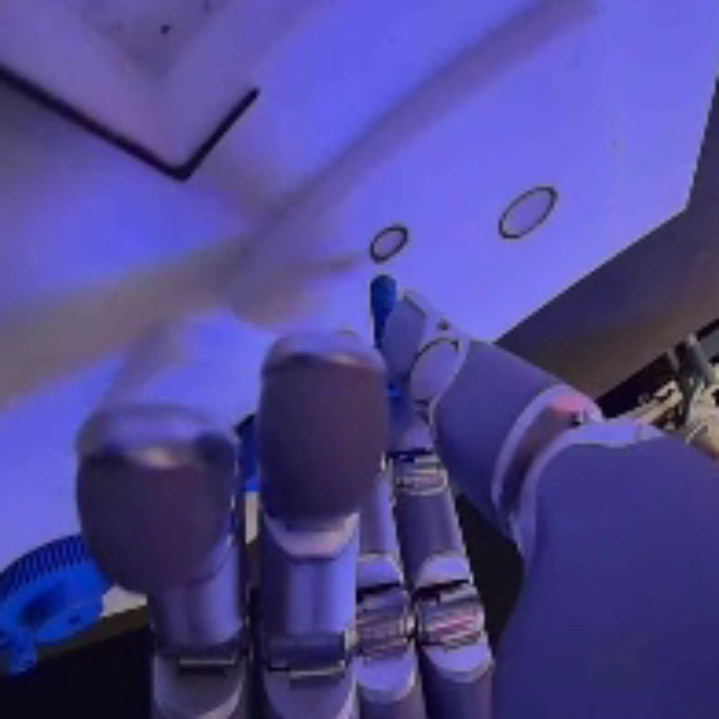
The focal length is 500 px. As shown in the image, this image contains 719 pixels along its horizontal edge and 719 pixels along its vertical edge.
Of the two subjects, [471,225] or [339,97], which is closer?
[339,97]

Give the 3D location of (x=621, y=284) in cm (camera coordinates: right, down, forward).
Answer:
(16.5, -4.6, 29.1)

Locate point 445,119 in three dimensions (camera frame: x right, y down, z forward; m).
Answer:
(0.018, -0.048, 0.118)

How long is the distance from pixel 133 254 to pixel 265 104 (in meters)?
0.042

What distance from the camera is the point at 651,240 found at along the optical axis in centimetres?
24.9

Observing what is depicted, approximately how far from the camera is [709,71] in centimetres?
14.0

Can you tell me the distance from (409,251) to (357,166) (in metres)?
0.041

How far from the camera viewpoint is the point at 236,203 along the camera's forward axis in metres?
0.118

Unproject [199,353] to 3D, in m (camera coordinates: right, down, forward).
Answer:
(-0.049, -0.003, 0.154)

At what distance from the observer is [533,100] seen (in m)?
0.124

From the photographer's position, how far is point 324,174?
12.1 cm

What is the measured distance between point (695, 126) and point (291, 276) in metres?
0.163

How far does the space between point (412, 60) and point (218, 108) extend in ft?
0.151

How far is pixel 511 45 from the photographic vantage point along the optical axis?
10.8cm

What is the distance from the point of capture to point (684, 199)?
219 millimetres

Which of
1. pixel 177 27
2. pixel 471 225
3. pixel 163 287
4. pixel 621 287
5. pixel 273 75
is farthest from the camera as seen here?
pixel 621 287

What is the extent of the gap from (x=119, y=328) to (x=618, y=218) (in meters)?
0.200

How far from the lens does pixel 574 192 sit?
0.566 feet

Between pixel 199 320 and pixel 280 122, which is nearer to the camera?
pixel 280 122

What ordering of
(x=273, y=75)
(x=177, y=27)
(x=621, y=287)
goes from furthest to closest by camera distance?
1. (x=621, y=287)
2. (x=273, y=75)
3. (x=177, y=27)

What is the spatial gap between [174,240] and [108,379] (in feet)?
0.148

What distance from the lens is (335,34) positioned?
0.092 m
